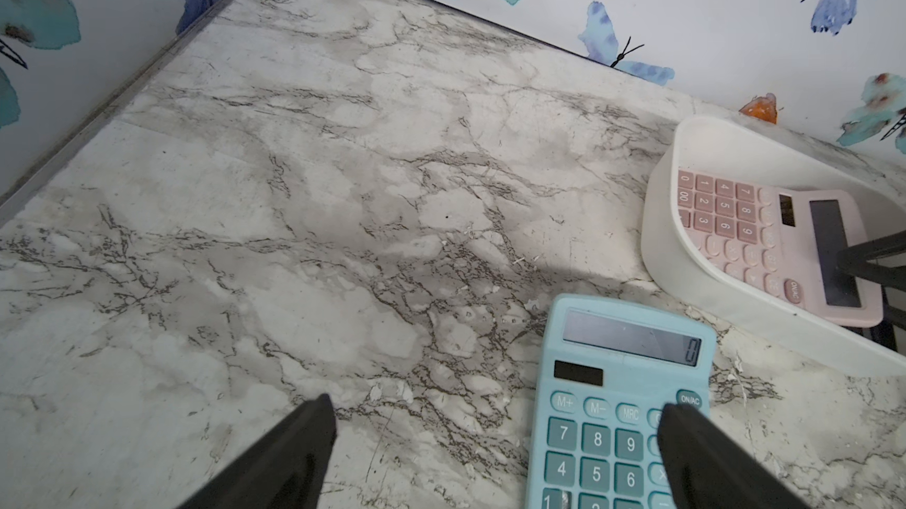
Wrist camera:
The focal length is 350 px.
The remaining forward travel before the fingers are even with the white storage box at (715, 146) is 27.2 centimeters.
The remaining forward travel before the fingers are even with the pink calculator at (767, 233) is 19.1 centimeters.
The remaining forward travel before the fingers are even with the light blue calculator at (628, 358) is 10.8 centimeters.
Measured against the claw, the white storage box at (715, 146) lies right.
To center on the pink calculator at (767, 233), the arm must translate right.
